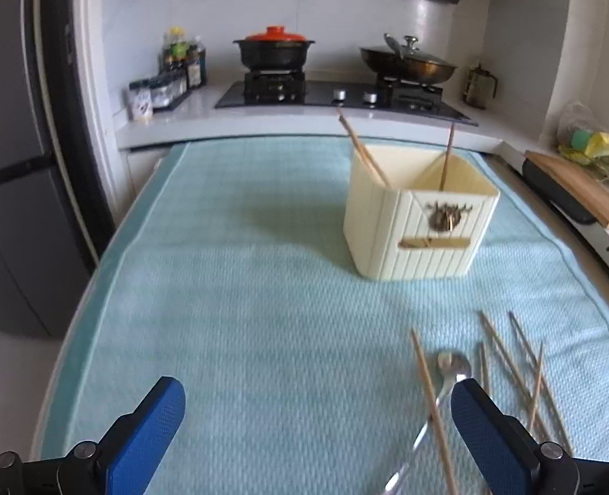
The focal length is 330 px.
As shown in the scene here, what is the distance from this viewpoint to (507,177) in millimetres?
702

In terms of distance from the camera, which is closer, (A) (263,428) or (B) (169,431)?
(B) (169,431)

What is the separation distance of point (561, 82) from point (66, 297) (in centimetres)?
182.8

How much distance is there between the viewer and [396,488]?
19.8cm

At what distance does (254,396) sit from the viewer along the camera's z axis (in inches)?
10.51

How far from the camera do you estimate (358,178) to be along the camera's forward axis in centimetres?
37.6

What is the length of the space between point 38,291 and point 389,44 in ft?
4.478

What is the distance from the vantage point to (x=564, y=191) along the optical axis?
0.545 metres

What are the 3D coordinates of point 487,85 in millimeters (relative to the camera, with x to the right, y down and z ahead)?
(719, -683, 1054)

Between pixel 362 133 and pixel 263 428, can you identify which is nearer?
pixel 263 428

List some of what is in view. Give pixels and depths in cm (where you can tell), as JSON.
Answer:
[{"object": "red-lidded pot", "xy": [274, 49], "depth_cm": 82.6}, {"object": "light blue cloth", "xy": [239, 319], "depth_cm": 33.7}, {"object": "cream utensil holder", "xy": [419, 213], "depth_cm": 32.7}, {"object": "metal spoon", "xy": [416, 446], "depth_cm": 22.7}, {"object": "stove", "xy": [345, 94]}]

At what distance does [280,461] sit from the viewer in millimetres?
219

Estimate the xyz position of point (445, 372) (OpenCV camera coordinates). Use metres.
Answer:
(0.139, 0.119, 0.282)

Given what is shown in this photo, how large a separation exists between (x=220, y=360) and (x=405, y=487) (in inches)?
8.11

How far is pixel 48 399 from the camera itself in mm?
236

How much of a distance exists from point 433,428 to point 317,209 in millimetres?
358

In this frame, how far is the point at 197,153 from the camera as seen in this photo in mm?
690

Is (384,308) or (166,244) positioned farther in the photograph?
(166,244)
